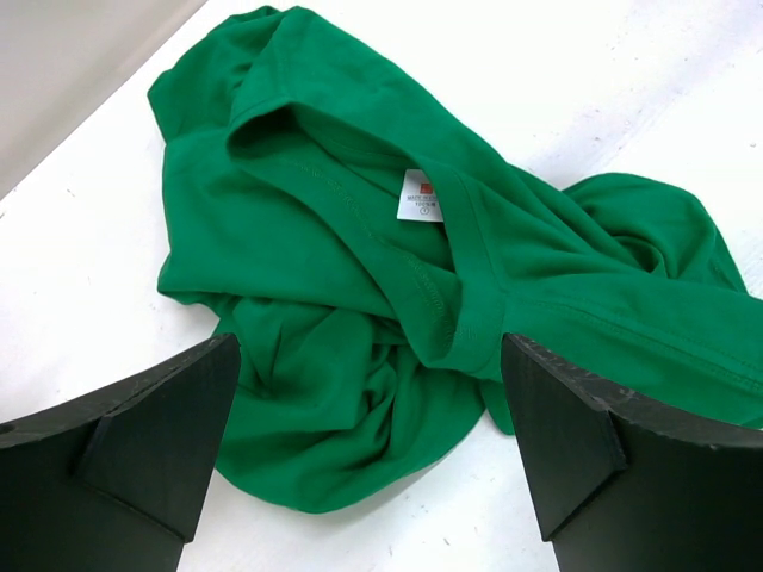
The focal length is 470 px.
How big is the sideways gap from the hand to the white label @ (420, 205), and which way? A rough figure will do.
0.03 meters to the right

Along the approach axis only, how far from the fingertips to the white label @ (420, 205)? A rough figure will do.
around 0.13 meters

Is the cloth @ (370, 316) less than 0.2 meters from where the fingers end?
yes

